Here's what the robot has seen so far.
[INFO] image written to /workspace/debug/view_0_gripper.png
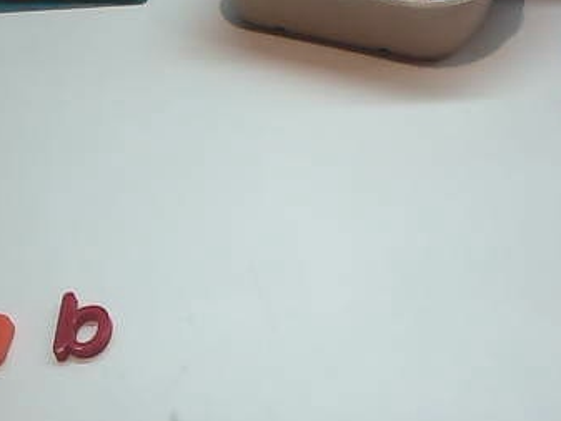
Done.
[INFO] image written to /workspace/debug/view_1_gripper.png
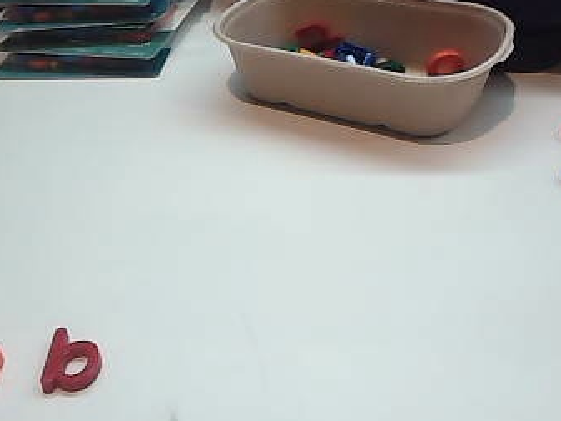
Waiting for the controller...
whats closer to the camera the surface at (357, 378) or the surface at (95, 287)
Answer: the surface at (357, 378)
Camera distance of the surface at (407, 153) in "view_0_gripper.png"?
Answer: 38.6 centimeters
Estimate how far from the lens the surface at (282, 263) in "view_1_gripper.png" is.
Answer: 37.7 centimeters
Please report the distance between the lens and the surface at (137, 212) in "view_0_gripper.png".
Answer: 37.6 centimeters
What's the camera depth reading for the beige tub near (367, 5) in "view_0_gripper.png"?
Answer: 41.5 centimeters
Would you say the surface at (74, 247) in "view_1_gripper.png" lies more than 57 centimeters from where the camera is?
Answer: no
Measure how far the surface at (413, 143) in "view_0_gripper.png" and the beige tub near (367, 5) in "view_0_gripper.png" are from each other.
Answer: 8.5 centimeters
